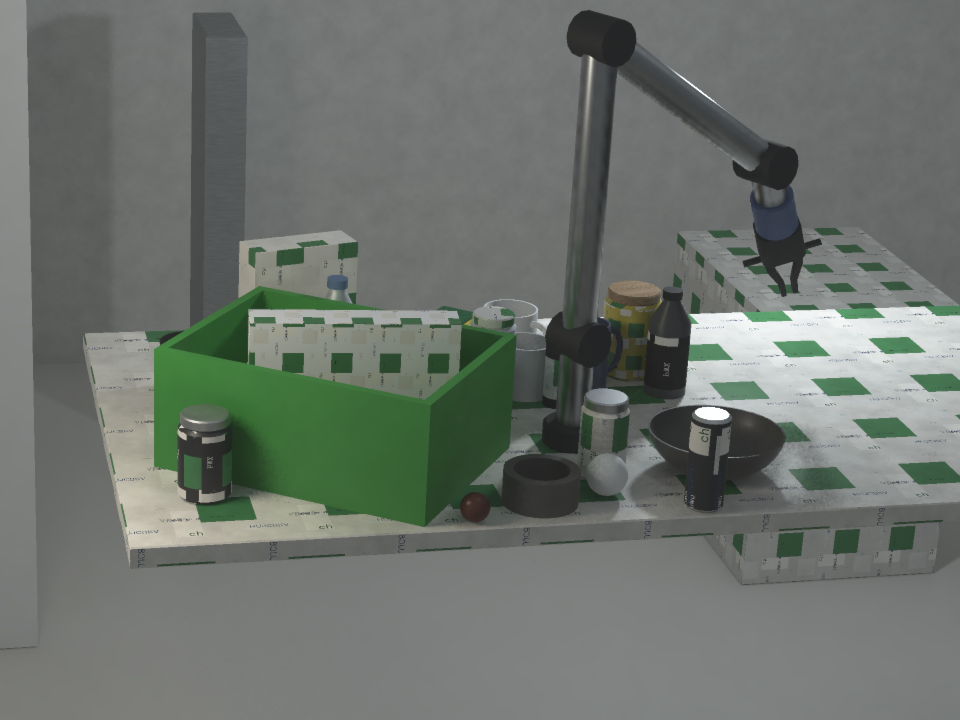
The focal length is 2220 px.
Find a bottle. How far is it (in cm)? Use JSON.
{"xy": [668, 348], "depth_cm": 331.2}
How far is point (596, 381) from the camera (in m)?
3.320
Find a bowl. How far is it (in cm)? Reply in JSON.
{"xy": [745, 446], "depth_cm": 314.3}
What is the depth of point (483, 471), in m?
3.049
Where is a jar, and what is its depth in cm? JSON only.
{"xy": [204, 454], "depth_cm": 286.9}
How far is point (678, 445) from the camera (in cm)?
314.1
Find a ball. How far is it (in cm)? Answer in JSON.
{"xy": [475, 507], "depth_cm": 287.1}
